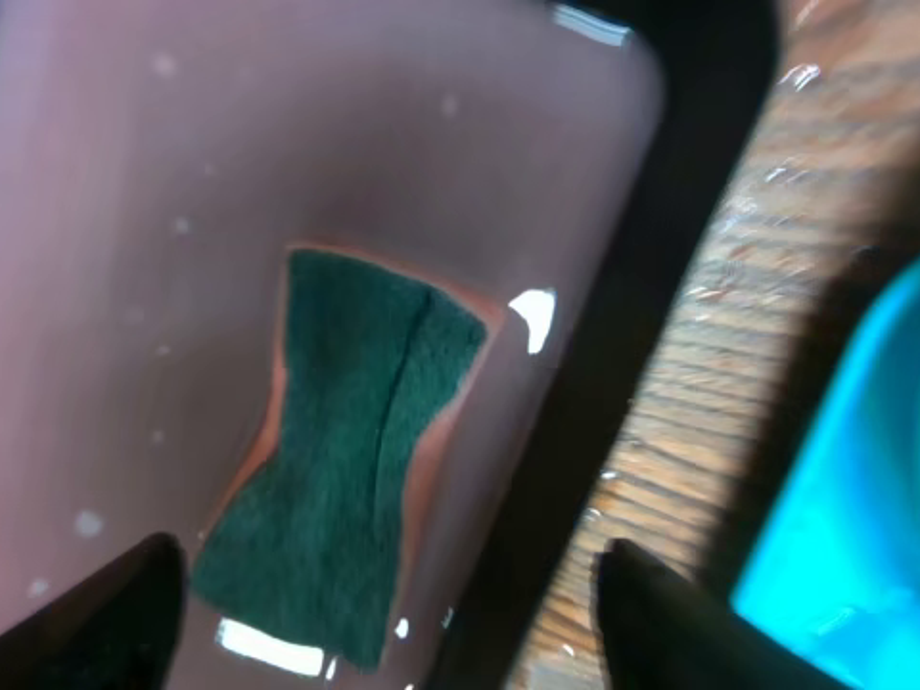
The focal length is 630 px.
| fingers to the green sponge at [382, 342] forward along the gripper's axis | 0.049 metres |
| the light blue plate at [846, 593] L/R of the gripper | right |
| L/R offset from the gripper to the green sponge | 0.001 metres left |
| wrist-cam vertical offset from the tool axis to the green sponge | 0.015 metres up |
| the light blue plate forward separation from the gripper tips along the tool axis | 0.047 metres |
